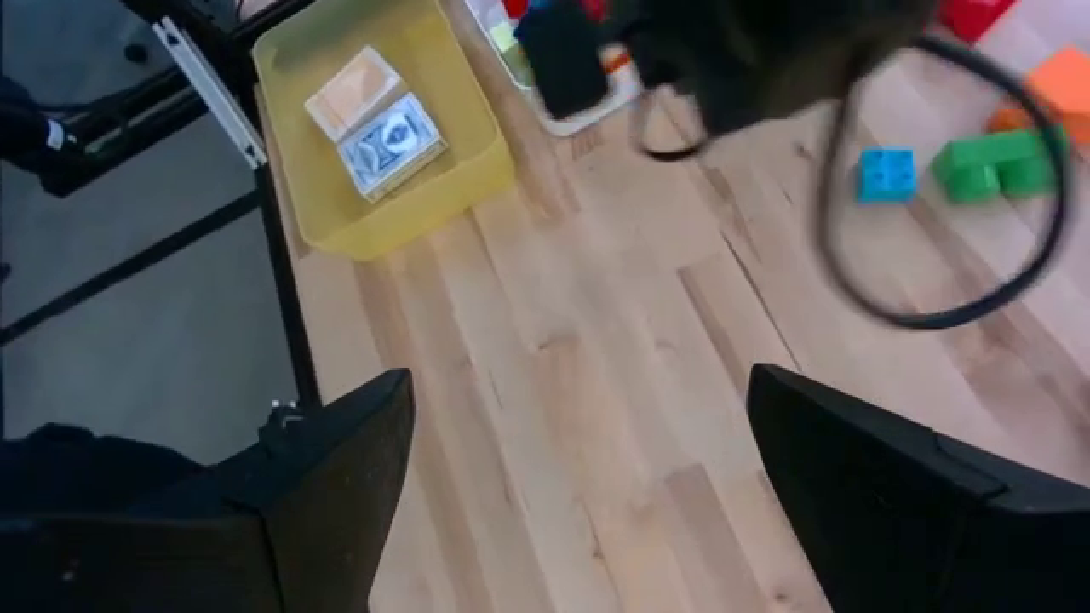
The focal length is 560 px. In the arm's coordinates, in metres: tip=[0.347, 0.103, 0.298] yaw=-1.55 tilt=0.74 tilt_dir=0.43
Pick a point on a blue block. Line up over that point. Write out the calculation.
Blue block: pixel (888, 164)
Spot straight below the gripper: (707, 454)
Gap right in the image ≈ 0.140 m
Gap up in the image ≈ 0.193 m
Image right, in the arm's axes = (cos(yaw), sin(yaw)) = (cos(-1.55), sin(-1.55)) = (0.021, -1.000)
Image up, in the arm's axes = (-sin(yaw), cos(yaw)) = (1.000, 0.021)
Move = gap right * image right + gap up * image up = 0.140 * (0.021, -1.000) + 0.193 * (1.000, 0.021) = (0.196, -0.136) m
Target = tip + move = (0.347, 0.103) + (0.196, -0.136) = (0.543, -0.033) m
Distance to move = sqrt(0.196^2 + (-0.136)^2) = 0.239 m
Lined up already (within 0.02 m)? 0.239 >= 0.02, so no
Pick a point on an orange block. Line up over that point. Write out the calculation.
Orange block: pixel (1058, 82)
Spot straight below the gripper: (707, 454)
Gap right in the image ≈ 0.242 m
Gap up in the image ≈ 0.230 m
Image right, in the arm's axes = (cos(yaw), sin(yaw)) = (cos(-1.55), sin(-1.55)) = (0.021, -1.000)
Image up, in the arm's axes = (-sin(yaw), cos(yaw)) = (1.000, 0.021)
Move = gap right * image right + gap up * image up = 0.242 * (0.021, -1.000) + 0.230 * (1.000, 0.021) = (0.235, -0.237) m
Target = tip + move = (0.347, 0.103) + (0.235, -0.237) = (0.582, -0.134) m
Distance to move = sqrt(0.235^2 + (-0.237)^2) = 0.334 m
Lined up already (within 0.02 m)? 0.334 >= 0.02, so no
